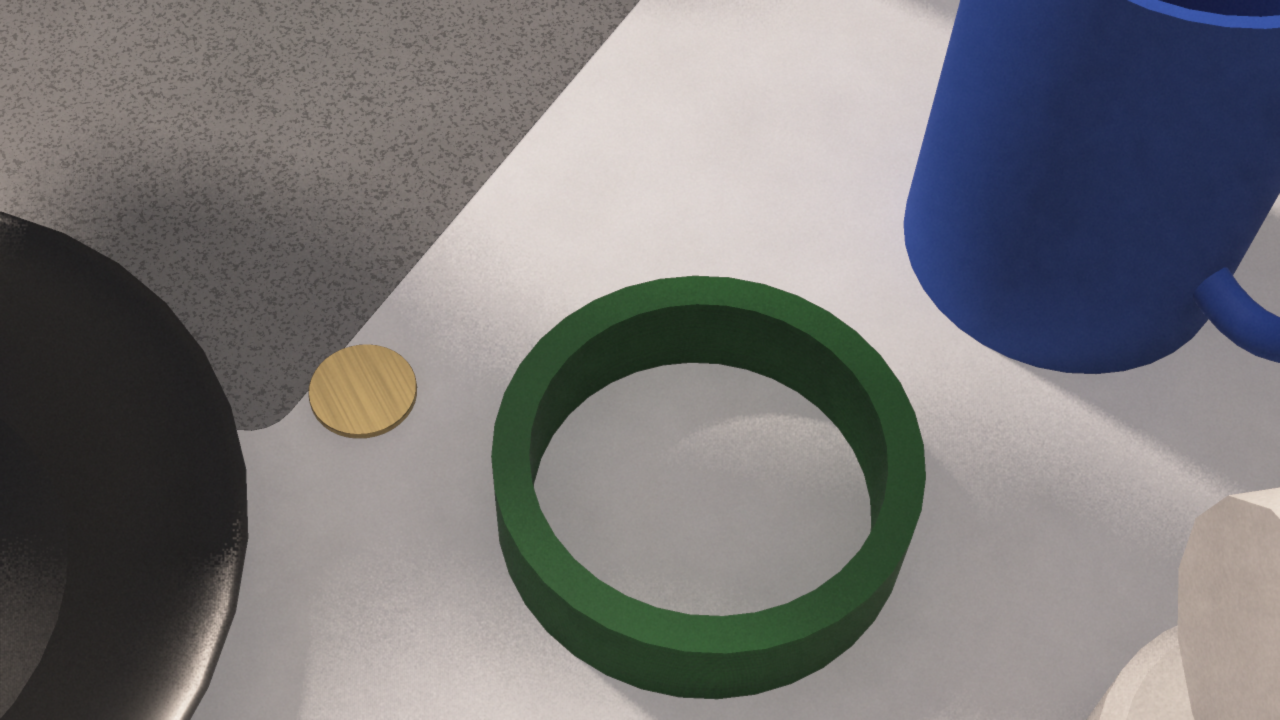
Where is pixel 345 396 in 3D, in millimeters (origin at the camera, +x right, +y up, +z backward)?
(-68, -8, -372)

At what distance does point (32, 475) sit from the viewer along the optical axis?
0.356 m

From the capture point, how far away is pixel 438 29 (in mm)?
440

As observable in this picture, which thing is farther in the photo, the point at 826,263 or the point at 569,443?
the point at 826,263

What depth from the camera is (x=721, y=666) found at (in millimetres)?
322

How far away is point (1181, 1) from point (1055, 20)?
9.0 centimetres

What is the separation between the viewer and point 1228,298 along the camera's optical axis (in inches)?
14.14

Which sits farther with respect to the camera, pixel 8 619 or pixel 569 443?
pixel 569 443

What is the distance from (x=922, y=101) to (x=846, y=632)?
0.163 metres

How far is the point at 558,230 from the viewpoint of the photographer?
1.323 feet

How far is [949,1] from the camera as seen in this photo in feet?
1.483

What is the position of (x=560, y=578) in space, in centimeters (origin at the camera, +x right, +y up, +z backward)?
(-1.6, -4.4, -32.4)

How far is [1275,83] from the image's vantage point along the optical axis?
0.993ft

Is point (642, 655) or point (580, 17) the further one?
point (580, 17)

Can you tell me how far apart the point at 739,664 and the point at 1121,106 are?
0.132 meters

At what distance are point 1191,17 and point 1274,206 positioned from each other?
14.2 cm

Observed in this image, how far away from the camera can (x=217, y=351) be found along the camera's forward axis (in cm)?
38.0
